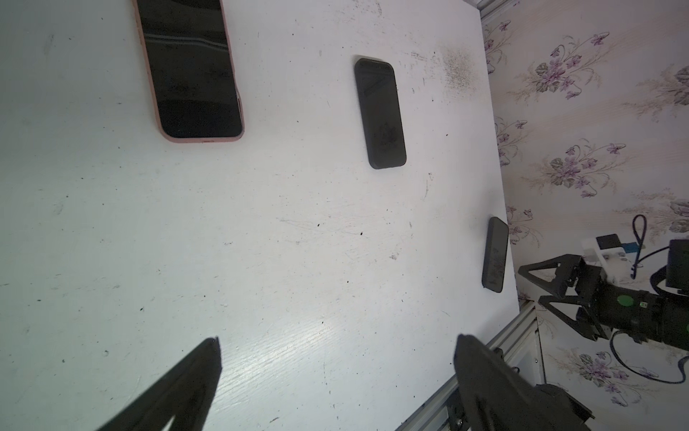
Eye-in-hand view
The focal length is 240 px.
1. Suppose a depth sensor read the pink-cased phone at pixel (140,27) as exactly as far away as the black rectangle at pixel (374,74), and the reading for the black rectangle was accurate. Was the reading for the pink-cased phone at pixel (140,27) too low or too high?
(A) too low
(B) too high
(B) too high
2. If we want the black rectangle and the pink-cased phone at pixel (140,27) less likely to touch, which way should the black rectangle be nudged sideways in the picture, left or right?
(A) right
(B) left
(A) right
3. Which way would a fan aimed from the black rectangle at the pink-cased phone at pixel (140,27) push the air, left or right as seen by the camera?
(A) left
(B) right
(A) left
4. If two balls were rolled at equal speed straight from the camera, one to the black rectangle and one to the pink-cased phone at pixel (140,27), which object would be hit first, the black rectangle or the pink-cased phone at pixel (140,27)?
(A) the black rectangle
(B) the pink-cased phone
(B) the pink-cased phone
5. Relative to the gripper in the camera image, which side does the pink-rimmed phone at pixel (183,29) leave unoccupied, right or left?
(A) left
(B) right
(B) right
